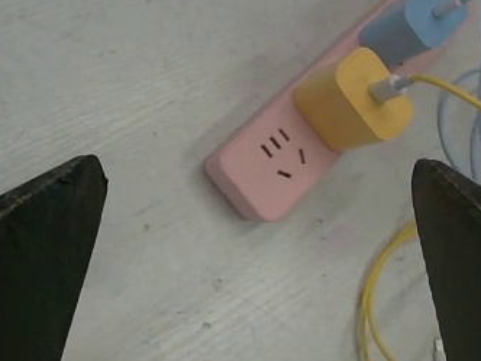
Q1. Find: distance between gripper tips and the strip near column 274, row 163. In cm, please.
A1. 13.1 cm

